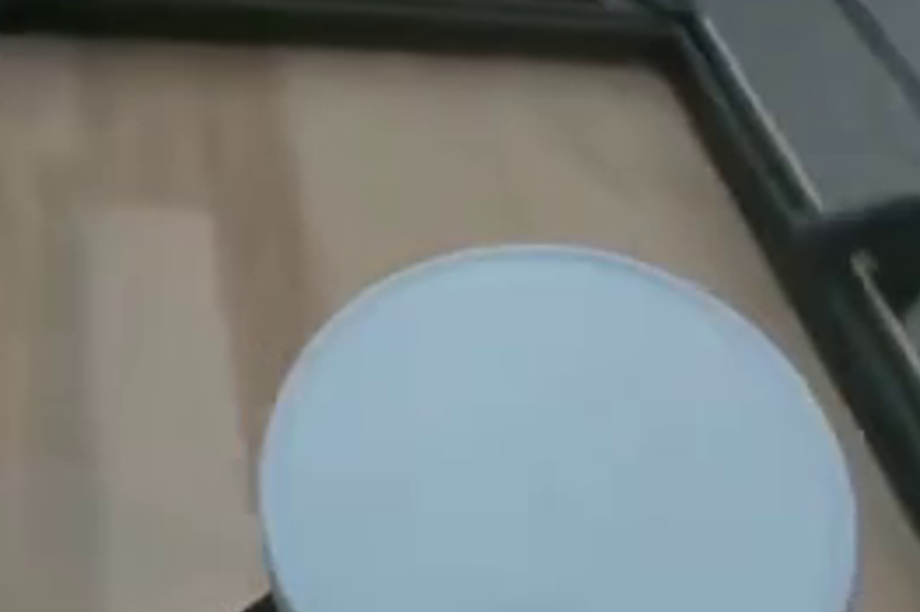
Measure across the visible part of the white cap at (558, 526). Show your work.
True size ≈ 4.4 cm
Opposite edges: (264, 526), (855, 526)
Size in the image = 855 − 264 = 591 px
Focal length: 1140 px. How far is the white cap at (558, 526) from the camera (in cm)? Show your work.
Depth = focal length × true size ÷ size in the image = 1140 × 4.4 ÷ 591 = 8.5 cm
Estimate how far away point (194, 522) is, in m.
0.332
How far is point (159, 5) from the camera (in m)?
0.471
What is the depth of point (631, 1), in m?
0.550
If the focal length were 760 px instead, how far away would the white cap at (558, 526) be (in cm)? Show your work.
Depth = focal length × true size ÷ size in the image = 760 × 4.4 ÷ 591 = 5.7 cm
